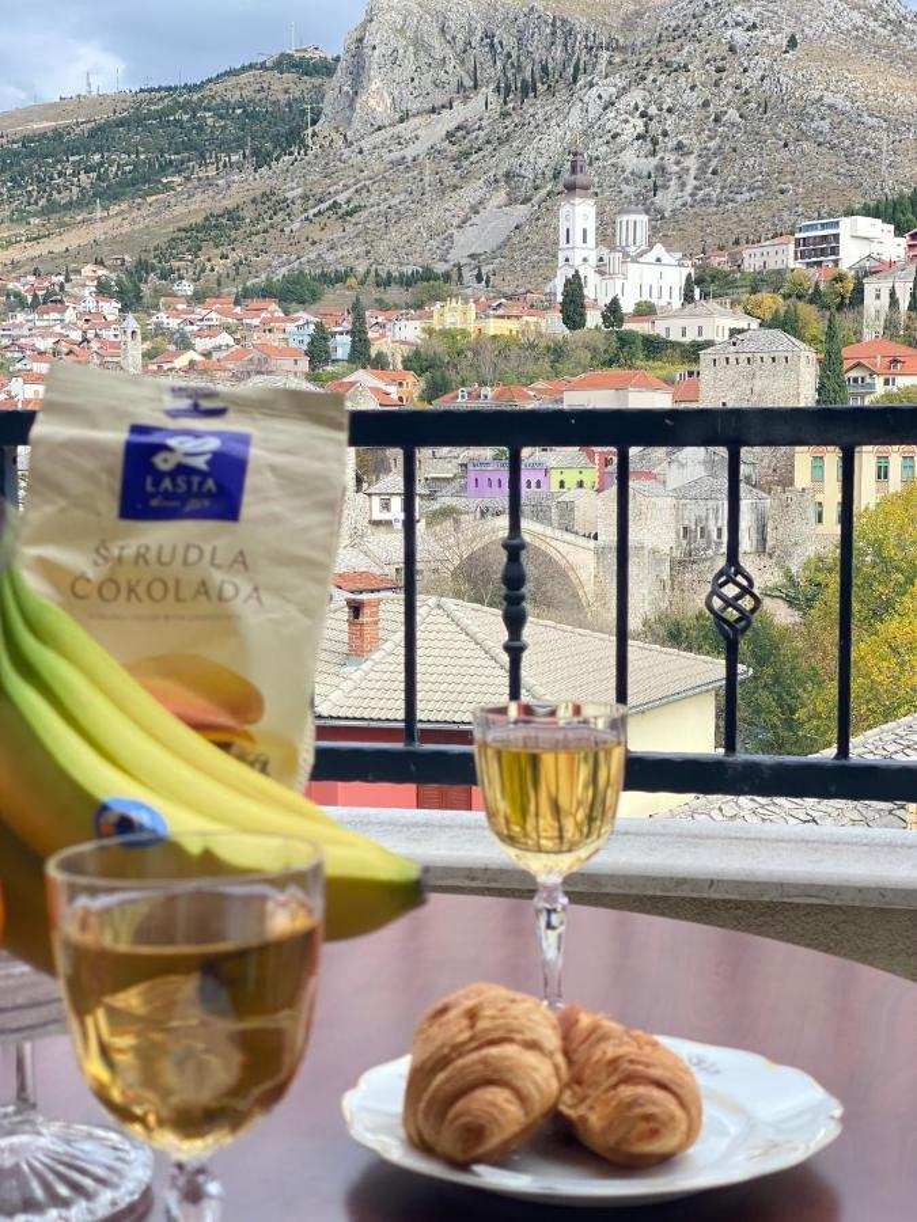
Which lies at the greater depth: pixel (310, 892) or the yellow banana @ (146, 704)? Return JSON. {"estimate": "yellow banana @ (146, 704)"}
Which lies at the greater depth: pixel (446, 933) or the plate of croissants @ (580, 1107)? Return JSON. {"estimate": "pixel (446, 933)"}
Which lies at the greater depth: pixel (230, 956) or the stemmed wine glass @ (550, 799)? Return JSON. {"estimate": "stemmed wine glass @ (550, 799)"}
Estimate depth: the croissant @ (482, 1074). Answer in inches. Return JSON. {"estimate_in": 34.0}
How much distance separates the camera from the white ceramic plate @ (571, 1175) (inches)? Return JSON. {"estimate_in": 34.4}
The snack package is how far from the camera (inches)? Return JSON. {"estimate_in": 35.4}
